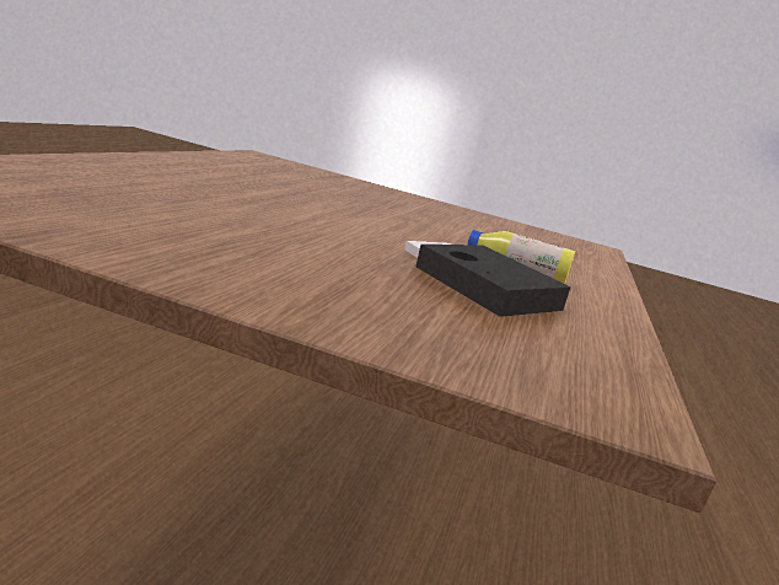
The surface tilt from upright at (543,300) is 0 degrees.
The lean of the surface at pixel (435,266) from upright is 0 degrees.
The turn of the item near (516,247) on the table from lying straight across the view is 24 degrees.
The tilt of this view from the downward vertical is 71 degrees.
